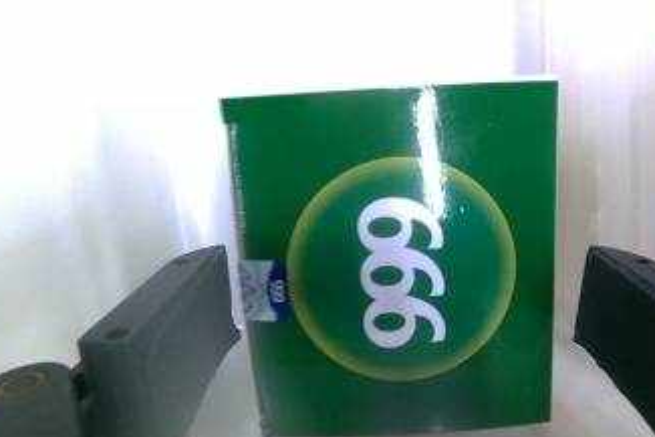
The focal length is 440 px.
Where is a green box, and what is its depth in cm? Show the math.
Pixel: (398, 178)
Endpoints: (388, 90), (411, 431)
Span in pixels = √((411 − 388)² + (431 − 90)²) = 342 px
Actual span ≈ 7.4 cm
Distance = focal length × actual span ÷ span in pixels = 440 × 7.4 ÷ 342 = 9.5 cm
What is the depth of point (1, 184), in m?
0.193
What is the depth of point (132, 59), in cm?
18.3
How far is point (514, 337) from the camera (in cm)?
10.4
